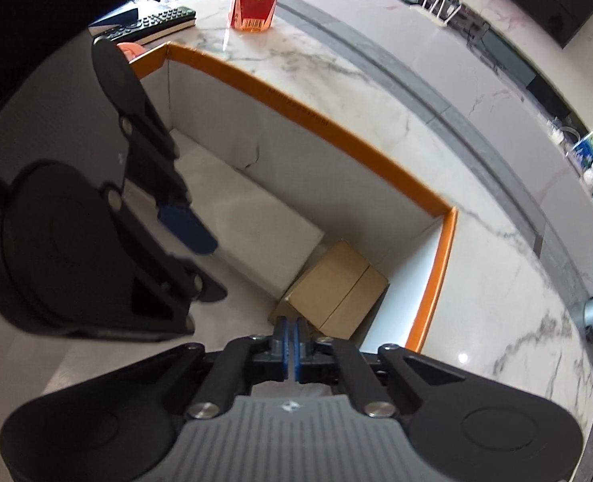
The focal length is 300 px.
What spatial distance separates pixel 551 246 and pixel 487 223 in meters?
1.28

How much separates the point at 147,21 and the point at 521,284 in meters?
0.63

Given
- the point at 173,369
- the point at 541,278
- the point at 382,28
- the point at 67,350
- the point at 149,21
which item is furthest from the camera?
the point at 382,28

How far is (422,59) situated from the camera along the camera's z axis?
3.991 ft

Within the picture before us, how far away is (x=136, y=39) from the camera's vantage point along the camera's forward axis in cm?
29.7

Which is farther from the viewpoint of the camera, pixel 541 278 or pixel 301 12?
pixel 301 12

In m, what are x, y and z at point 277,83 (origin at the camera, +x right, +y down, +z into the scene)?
(-0.023, -0.196, 0.335)

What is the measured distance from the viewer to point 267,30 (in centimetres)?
39.4

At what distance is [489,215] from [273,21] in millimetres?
463

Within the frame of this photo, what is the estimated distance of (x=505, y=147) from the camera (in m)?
1.18

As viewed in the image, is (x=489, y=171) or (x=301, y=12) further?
(x=301, y=12)

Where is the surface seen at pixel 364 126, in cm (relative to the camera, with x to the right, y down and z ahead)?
(8.3, -14.0, 34.2)

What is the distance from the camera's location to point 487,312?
0.921ft

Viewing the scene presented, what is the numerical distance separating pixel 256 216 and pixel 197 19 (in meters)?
0.40

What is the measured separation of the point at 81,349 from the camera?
16.2 centimetres

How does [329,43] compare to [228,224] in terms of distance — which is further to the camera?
[329,43]

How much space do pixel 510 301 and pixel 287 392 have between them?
0.30 metres

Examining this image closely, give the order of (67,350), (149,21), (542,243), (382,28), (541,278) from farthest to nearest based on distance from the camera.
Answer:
(382,28)
(542,243)
(541,278)
(149,21)
(67,350)

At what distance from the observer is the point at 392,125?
1.183 feet

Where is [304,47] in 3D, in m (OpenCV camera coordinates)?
(0.013, -0.300, 0.395)

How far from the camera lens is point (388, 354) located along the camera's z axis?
8.0 cm

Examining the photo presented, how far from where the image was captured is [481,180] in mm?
1079
